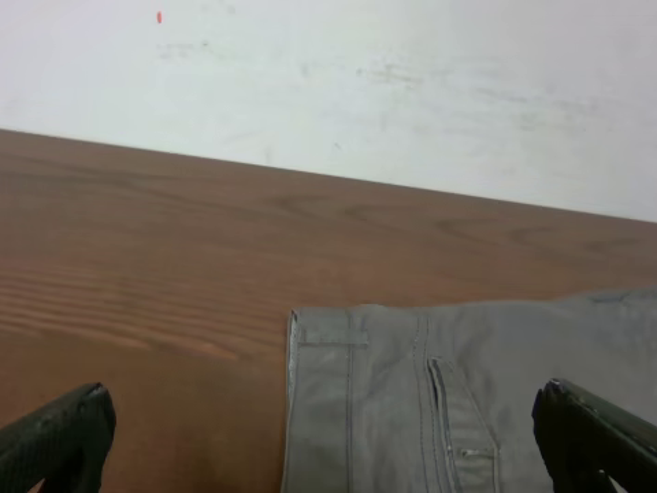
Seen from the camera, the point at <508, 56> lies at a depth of 0.52 meters.
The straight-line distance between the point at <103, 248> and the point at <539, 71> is 0.52 meters.
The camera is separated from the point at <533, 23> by 0.50 meters.
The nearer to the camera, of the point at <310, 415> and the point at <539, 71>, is the point at <310, 415>.
